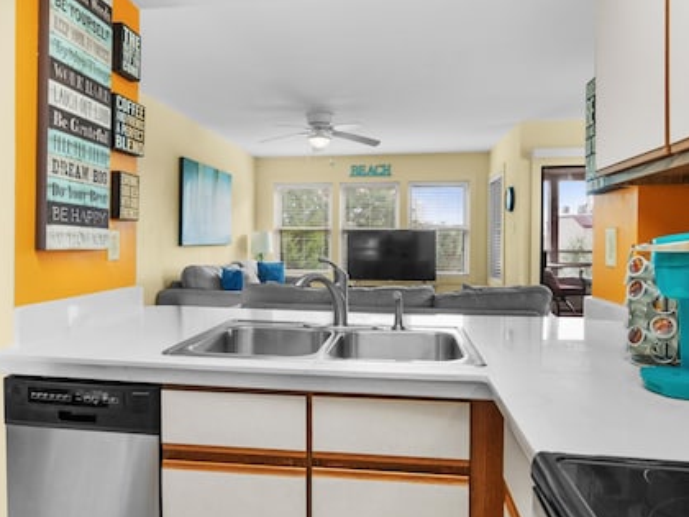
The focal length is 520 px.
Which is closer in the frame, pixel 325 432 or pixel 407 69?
pixel 325 432

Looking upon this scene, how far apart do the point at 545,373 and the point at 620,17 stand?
1023 mm

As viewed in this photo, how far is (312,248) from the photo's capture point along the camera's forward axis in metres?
7.93

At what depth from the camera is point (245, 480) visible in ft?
4.52

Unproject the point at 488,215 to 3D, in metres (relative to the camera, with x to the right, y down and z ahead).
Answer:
(2.03, -0.61, 7.50)

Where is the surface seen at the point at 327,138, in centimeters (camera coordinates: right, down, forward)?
(-19, -125, 542)

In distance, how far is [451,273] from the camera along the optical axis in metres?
7.70

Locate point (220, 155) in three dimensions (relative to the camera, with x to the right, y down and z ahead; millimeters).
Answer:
(-1567, -1306, 6520)

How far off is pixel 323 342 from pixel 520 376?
761 millimetres

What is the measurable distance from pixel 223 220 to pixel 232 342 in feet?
15.6

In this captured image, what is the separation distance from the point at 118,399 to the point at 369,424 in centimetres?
69

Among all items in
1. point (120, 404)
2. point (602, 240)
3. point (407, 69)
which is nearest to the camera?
point (120, 404)

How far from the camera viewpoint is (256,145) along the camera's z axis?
695cm

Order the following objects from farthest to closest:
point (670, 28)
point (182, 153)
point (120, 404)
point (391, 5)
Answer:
point (182, 153)
point (391, 5)
point (120, 404)
point (670, 28)

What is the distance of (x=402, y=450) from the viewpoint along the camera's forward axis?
1330mm

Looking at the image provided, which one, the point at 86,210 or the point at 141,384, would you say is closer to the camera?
the point at 141,384

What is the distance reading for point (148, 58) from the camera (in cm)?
368

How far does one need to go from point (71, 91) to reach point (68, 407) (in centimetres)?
106

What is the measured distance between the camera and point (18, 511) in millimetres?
1493

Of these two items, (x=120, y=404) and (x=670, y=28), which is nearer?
(x=670, y=28)

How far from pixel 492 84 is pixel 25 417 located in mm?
4063

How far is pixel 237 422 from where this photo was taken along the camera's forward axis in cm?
139

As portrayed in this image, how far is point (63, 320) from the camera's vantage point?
1.80 meters
